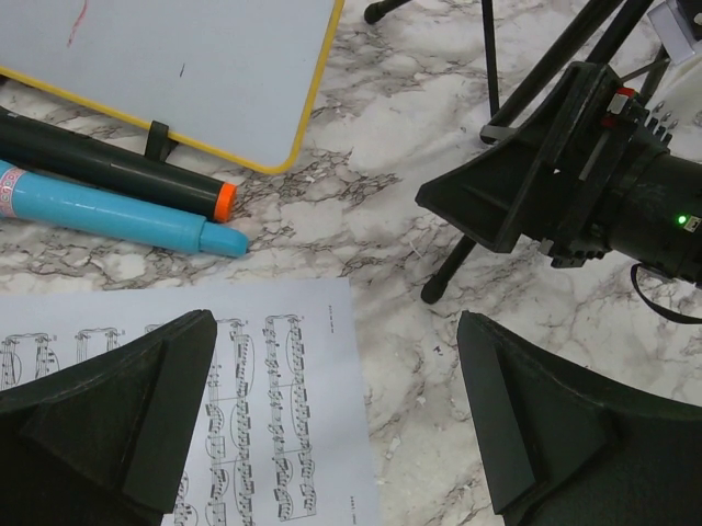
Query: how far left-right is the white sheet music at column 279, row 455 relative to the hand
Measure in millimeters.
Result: left 51 millimeters
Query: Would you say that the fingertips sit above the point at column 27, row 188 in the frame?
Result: no
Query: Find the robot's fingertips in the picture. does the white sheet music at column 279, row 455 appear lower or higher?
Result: lower
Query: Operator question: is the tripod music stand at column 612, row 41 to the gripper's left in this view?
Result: no
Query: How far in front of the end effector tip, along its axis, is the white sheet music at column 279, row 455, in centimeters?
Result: 1.8 centimeters
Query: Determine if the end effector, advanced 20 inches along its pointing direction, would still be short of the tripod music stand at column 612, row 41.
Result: no
